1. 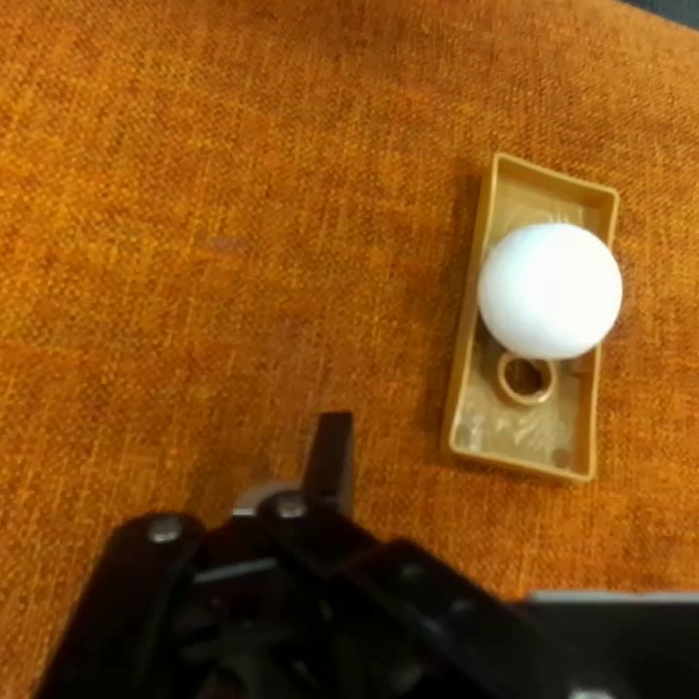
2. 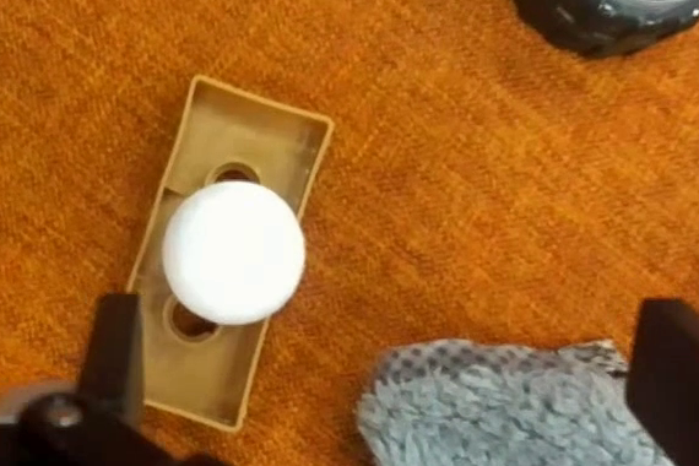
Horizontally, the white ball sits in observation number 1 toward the right.
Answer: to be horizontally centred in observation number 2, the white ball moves right.
